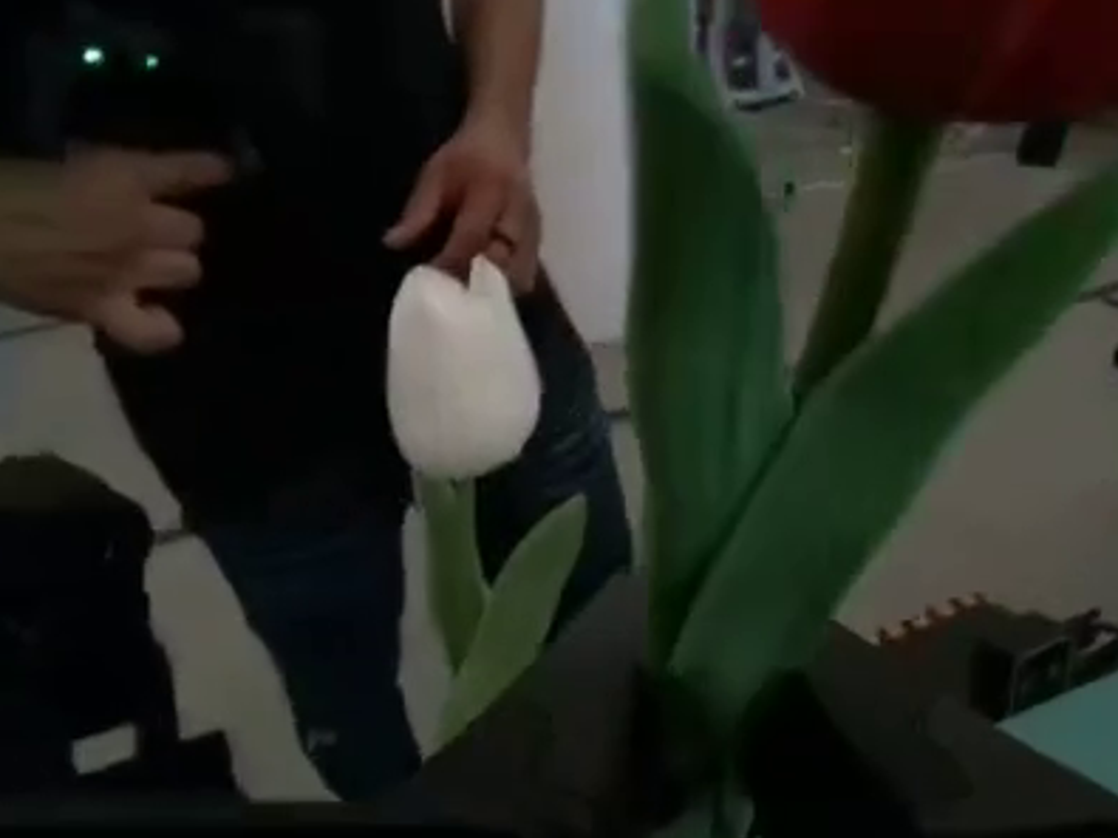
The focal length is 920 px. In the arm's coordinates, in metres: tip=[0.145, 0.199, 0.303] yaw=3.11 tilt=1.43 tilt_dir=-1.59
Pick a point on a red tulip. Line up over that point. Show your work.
Red tulip: at (921, 52)
Going straight down, the gripper lands at: (700, 608)
Gap right in the image ≈ 0.017 m
Gap up in the image ≈ -0.011 m (as if seen from straight overhead; perspective puts the point's pixel above the landing spot)
Image right, in the arm's axes = (cos(yaw), sin(yaw)) = (cos(3.11), sin(3.11)) = (-1.000, 0.032)
Image up, in the arm's axes = (-sin(yaw), cos(yaw)) = (-0.032, -1.000)
Move = gap right × image right + gap up × image up = 0.017 × (-1.000, 0.032) + (-0.011) × (-0.032, -1.000) = (-0.017, 0.012) m
New position = tip + move = (0.145, 0.199) + (-0.017, 0.012) = (0.128, 0.211) m
Distance to move = √((-0.017)² + 0.012²) = 0.021 m
Lined up already (within 0.02 m)? 0.021 ≥ 0.02, so no
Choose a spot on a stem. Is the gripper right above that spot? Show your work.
Stem: at (895, 199)
Going straight down, the gripper lands at: (700, 608)
Gap right in the image ≈ 0.018 m
Gap up in the image ≈ -0.003 m
Image right, in the arm's axes = (cos(yaw), sin(yaw)) = (cos(3.11), sin(3.11)) = (-1.000, 0.032)
Image up, in the arm's axes = (-sin(yaw), cos(yaw)) = (-0.032, -1.000)
Move = gap right × image right + gap up × image up = 0.018 × (-1.000, 0.032) + (-0.003) × (-0.032, -1.000) = (-0.018, 0.004) m
New position = tip + move = (0.145, 0.199) + (-0.018, 0.004) = (0.127, 0.203) m
Distance to move = √((-0.018)² + 0.004²) = 0.018 m
Lined up (within 0.02 m)? 0.018 < 0.02, so yes
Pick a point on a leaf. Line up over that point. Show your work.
Leaf: at (706, 338)
Going straight down, the gripper lands at: (700, 608)
Gap right in the image ≈ 0.000 m
Gap up in the image ≈ -0.011 m (as if seen from straight overhead; perspective puts the point's pixel above the landing spot)
Image right, in the arm's axes = (cos(yaw), sin(yaw)) = (cos(3.11), sin(3.11)) = (-1.000, 0.032)
Image up, in the arm's axes = (-sin(yaw), cos(yaw)) = (-0.032, -1.000)
Move = gap right × image right + gap up × image up = 0.000 × (-1.000, 0.032) + (-0.011) × (-0.032, -1.000) = (0.000, 0.011) m
New position = tip + move = (0.145, 0.199) + (0.000, 0.011) = (0.145, 0.210) m
Distance to move = √(0.000² + 0.011²) = 0.011 m
Lined up already (within 0.02 m)? 0.011 < 0.02, so yes
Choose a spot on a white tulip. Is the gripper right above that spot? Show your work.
White tulip: at (462, 355)
Going straight down, the gripper lands at: (700, 608)
Gap right in the image ≈ -0.042 m
Gap up in the image ≈ 0.093 m
Image right, in the arm's axes = (cos(yaw), sin(yaw)) = (cos(3.11), sin(3.11)) = (-1.000, 0.032)
Image up, in the arm's axes = (-sin(yaw), cos(yaw)) = (-0.032, -1.000)
Move = gap right × image right + gap up × image up = -0.042 × (-1.000, 0.032) + 0.093 × (-0.032, -1.000) = (0.039, -0.094) m
New position = tip + move = (0.145, 0.199) + (0.039, -0.094) = (0.184, 0.105) m
Distance to move = √(0.039² + (-0.094)²) = 0.102 m
Lined up (within 0.02 m)? 0.102 ≥ 0.02, so no
